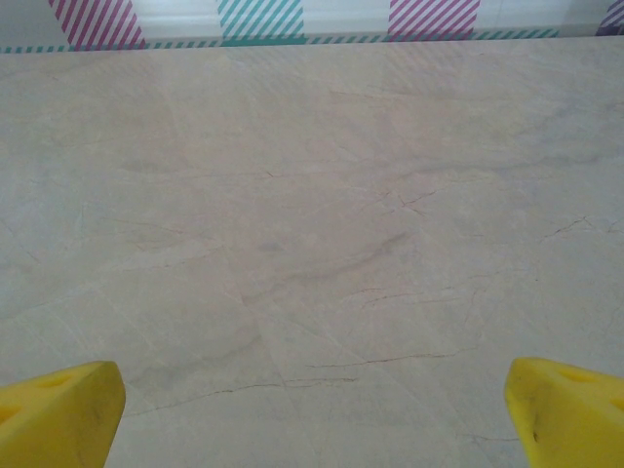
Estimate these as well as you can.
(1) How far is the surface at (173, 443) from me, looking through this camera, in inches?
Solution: approximately 6 inches
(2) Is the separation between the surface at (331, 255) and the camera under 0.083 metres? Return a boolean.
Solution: false
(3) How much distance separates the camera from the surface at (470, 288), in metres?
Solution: approximately 0.19 metres
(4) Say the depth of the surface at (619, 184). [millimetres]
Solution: approximately 229 millimetres
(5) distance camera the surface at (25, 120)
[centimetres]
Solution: approximately 31 centimetres
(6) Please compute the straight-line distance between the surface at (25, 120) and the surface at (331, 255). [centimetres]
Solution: approximately 28 centimetres
